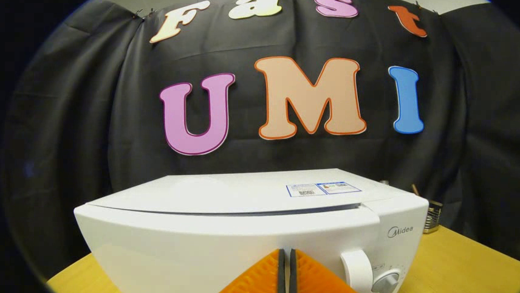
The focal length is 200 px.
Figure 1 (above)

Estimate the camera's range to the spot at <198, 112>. 25.1 in
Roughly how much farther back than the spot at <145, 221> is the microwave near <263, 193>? 3.1 in
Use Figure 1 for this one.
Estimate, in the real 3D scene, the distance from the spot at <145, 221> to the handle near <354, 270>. 7.0 in
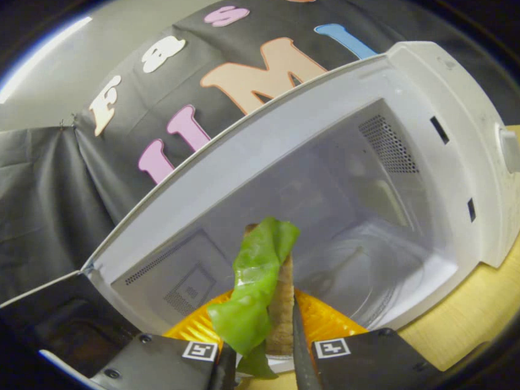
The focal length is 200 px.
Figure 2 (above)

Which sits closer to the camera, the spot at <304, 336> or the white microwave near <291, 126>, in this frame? The spot at <304, 336>
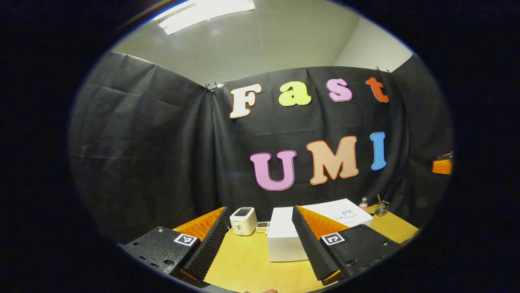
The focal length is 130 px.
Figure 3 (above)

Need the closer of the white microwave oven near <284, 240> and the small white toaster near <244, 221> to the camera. The white microwave oven
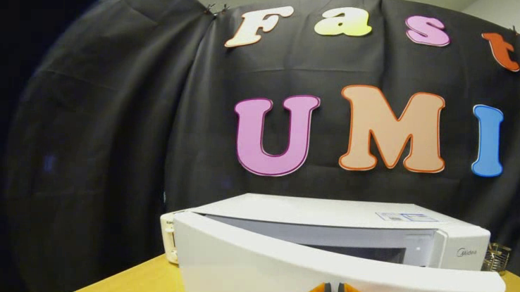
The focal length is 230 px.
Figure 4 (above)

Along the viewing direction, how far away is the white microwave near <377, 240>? 7.8 in
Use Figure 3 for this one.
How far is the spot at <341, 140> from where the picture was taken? 27.3 in
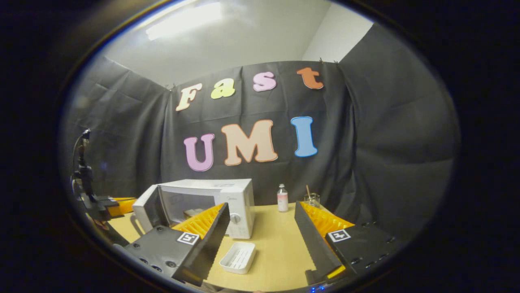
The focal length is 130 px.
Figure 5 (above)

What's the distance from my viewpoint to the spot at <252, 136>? 34.9 in
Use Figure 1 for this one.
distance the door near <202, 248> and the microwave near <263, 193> 4.2 in
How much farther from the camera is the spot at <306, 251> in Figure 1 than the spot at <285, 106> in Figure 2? 1.2 in
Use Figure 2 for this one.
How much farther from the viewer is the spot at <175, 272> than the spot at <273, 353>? 6.8 in
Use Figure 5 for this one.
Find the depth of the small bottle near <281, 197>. 27.7 in
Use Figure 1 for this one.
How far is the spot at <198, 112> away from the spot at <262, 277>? 24.7 in
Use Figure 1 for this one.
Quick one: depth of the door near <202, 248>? 5.0 in
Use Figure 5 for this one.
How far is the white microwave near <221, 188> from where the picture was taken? 17.9 in
